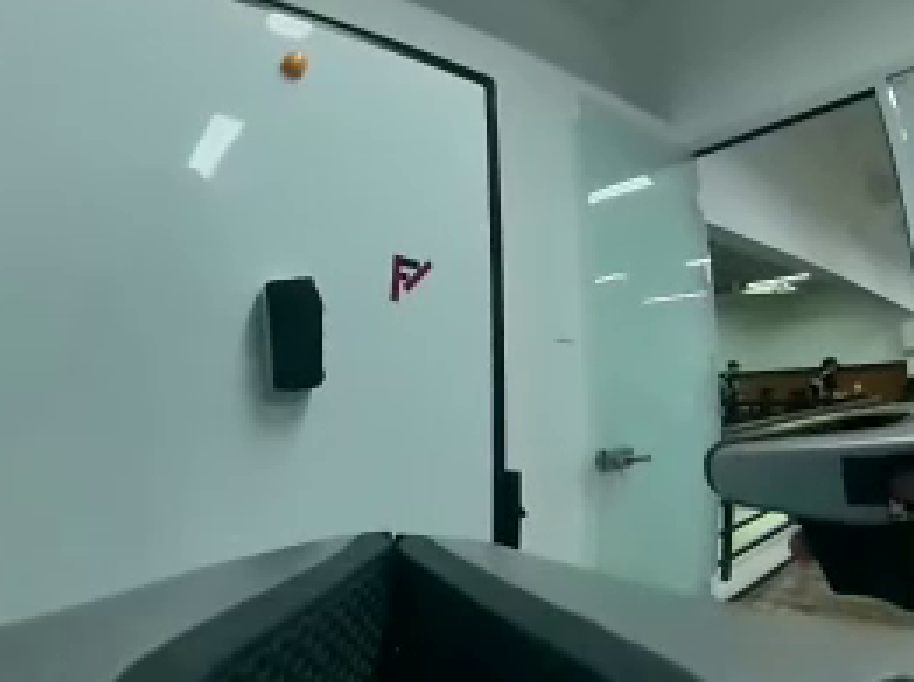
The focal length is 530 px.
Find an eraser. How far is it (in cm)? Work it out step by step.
Location: (292, 337)
Edges: (291, 281), (296, 390)
Size in pixels = √((296 − 291)² + (390 − 281)²) = 109 px
Actual size ≈ 11.0 cm
Distance = focal length × actual size / size in pixels = 530 × 11.0 / 109 = 53.5 cm
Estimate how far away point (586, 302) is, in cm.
190.4
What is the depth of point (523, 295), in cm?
174.6
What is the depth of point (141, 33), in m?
0.517
